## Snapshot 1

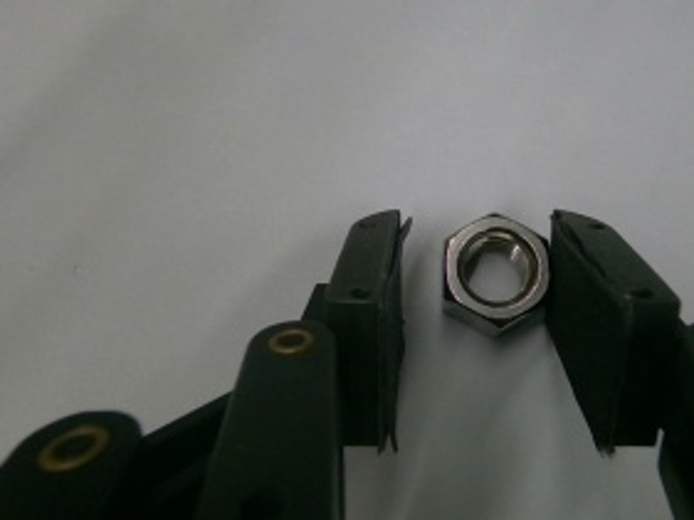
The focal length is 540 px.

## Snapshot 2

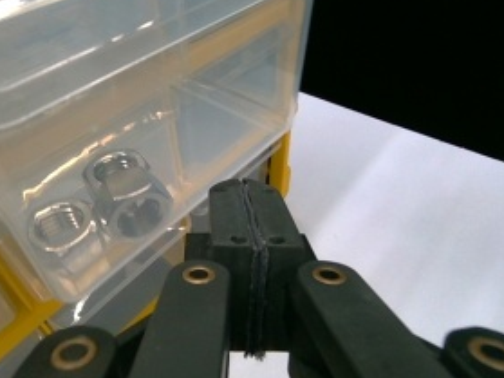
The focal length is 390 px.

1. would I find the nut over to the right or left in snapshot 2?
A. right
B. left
B
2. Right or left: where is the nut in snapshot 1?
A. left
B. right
B
